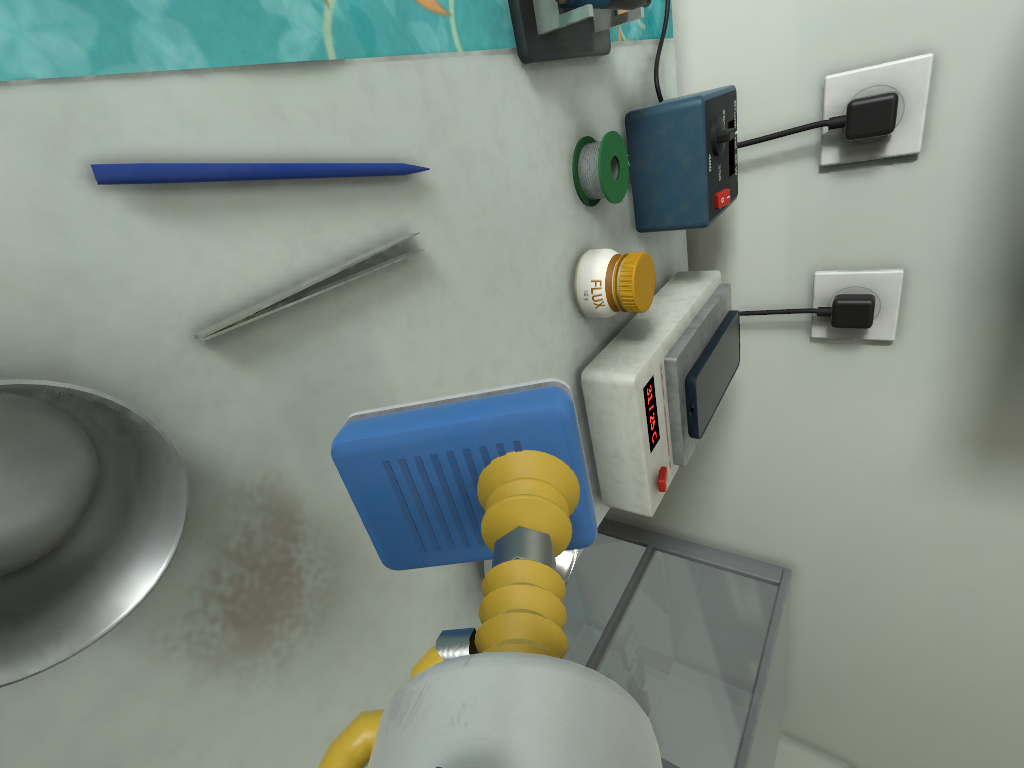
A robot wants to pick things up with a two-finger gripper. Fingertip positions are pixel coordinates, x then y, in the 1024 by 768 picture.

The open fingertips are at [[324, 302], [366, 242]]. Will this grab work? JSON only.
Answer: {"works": false, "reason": "finger_hits_object"}

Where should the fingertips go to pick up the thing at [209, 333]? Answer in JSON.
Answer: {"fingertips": [[299, 252], [326, 316]]}

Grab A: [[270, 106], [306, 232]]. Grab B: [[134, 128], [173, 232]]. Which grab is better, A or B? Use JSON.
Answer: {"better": "A", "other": "off_balance"}

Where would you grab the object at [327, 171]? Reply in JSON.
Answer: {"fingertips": [[289, 134], [306, 207]]}

